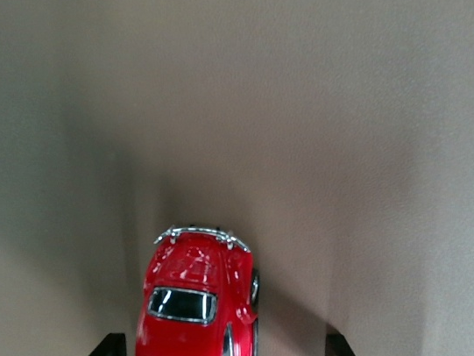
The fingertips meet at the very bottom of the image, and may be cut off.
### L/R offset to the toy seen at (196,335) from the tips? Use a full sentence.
The lateral shift required before the jaws line up with the toy seen at (196,335) is 0.8 centimeters to the left.

